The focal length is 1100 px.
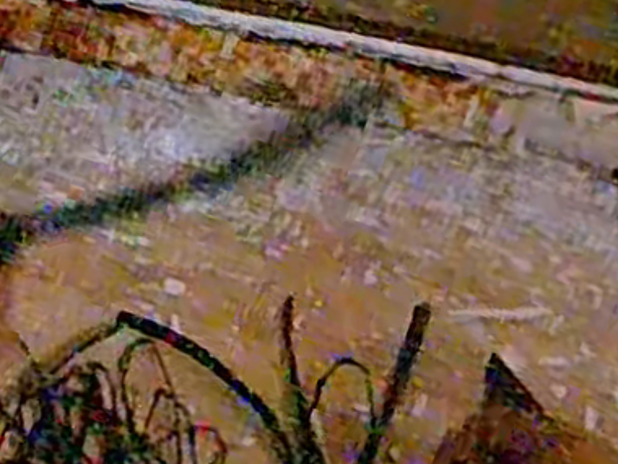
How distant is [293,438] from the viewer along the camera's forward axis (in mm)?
490

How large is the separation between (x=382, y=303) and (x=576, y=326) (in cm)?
9.5

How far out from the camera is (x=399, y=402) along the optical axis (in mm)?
512

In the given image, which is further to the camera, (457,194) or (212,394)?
(457,194)

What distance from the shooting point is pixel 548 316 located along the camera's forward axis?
1.856ft

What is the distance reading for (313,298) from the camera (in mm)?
543

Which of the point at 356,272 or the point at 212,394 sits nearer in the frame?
the point at 212,394

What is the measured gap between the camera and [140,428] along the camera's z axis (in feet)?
1.558

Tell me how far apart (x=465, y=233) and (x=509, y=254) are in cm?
2.4

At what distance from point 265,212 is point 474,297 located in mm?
111

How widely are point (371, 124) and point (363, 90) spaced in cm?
2.1

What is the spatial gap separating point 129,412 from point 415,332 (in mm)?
146

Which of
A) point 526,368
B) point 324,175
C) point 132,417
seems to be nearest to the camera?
point 132,417

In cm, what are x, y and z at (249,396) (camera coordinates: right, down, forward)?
(-2.7, 7.5, 50.0)

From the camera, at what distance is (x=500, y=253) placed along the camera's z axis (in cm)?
58.5

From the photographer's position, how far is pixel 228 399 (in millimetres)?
496

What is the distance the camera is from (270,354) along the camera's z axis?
518 millimetres

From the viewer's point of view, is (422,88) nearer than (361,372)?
No

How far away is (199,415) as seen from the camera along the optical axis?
488mm

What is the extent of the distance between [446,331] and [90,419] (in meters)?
0.180

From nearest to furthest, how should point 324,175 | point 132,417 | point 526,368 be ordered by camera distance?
point 132,417 → point 526,368 → point 324,175

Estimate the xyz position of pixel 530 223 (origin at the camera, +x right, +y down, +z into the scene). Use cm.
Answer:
(11.3, -0.4, 60.2)

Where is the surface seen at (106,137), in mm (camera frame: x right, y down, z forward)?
(-109, -51, 585)
